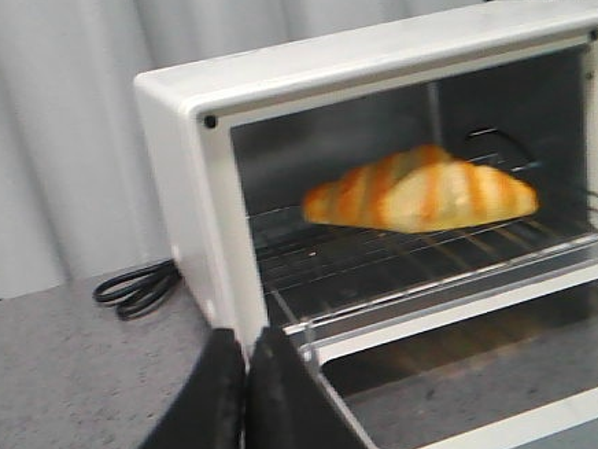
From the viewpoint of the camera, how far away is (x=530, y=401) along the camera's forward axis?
0.414 meters

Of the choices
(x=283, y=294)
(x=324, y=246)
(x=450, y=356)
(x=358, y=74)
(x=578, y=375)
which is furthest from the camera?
(x=324, y=246)

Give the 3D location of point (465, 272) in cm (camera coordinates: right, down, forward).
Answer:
(11.8, 3.4, 49.5)

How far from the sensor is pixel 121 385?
487 millimetres

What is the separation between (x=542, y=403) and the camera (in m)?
0.412

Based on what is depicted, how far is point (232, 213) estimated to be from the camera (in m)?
0.390

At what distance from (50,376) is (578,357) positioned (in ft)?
1.212

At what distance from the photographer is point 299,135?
601mm

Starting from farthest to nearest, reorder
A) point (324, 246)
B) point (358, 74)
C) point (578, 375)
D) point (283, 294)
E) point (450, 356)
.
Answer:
point (324, 246) > point (283, 294) > point (450, 356) > point (578, 375) > point (358, 74)

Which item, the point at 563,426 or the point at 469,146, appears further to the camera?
the point at 469,146

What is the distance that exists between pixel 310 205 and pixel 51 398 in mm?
232

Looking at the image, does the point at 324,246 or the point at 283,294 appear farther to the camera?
the point at 324,246

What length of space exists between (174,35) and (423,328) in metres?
0.404

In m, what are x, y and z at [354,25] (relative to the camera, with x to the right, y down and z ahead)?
(0.058, -0.208, 0.703)

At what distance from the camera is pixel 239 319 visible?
16.19 inches

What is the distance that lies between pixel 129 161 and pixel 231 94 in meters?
0.310

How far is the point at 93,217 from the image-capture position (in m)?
0.671

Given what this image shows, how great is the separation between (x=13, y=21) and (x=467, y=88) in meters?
0.413

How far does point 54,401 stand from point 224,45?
36.6 centimetres

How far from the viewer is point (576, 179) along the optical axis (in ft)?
1.678

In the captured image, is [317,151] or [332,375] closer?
[332,375]

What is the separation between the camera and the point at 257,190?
600 millimetres

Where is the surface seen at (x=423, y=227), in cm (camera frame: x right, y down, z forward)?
(8.0, 0.1, 45.0)
